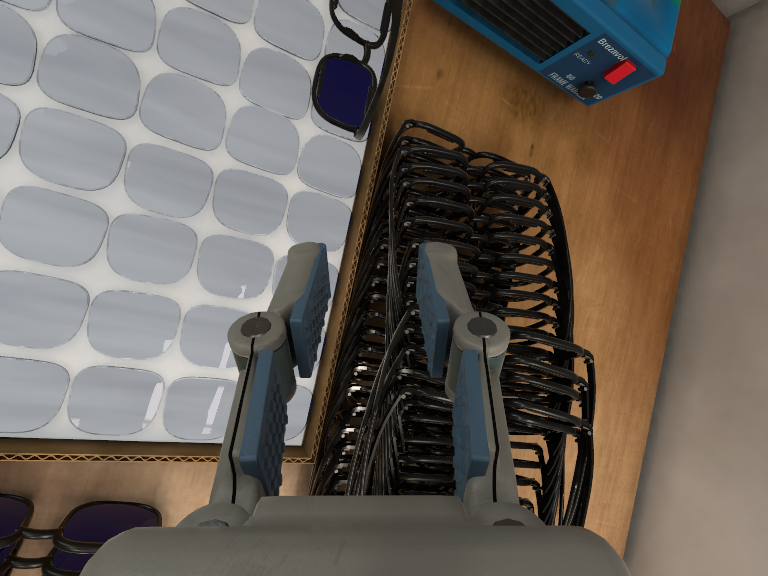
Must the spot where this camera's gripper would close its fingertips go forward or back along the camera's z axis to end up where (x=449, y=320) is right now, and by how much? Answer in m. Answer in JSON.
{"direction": "back", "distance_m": 0.030}

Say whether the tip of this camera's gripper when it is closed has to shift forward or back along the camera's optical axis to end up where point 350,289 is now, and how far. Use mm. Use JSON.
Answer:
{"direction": "forward", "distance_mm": 168}

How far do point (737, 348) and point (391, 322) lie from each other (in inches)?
19.65

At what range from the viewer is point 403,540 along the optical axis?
5.0cm

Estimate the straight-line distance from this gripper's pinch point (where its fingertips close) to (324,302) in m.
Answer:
0.018

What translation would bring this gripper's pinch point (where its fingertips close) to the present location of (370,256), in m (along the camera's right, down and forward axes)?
(-0.007, -0.026, 0.167)

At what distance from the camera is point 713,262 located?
53.4cm

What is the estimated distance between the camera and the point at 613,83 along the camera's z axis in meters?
0.365

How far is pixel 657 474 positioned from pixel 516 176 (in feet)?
1.526

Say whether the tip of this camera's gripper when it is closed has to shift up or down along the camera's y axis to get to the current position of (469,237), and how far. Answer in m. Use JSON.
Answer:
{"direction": "up", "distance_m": 0.042}

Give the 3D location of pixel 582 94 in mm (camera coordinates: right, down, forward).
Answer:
(199, -194, 386)

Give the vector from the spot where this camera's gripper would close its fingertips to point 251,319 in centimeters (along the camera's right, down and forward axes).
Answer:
(-3.2, 0.7, -3.3)

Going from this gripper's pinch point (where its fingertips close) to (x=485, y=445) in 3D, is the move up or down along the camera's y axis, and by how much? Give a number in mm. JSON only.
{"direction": "down", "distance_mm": 29}

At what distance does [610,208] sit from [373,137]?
1.111 feet

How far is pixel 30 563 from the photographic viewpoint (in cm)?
22.1

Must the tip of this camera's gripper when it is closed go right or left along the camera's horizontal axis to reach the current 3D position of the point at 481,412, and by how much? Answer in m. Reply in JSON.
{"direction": "right", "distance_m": 0.025}

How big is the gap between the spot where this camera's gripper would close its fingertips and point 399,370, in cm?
13.1

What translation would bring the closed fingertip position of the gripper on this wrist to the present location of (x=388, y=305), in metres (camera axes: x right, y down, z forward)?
(0.007, 0.011, 0.133)

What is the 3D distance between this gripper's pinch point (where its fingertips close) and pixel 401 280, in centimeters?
14.6

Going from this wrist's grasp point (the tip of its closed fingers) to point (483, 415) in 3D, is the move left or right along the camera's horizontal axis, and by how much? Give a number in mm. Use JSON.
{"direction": "right", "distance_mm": 25}
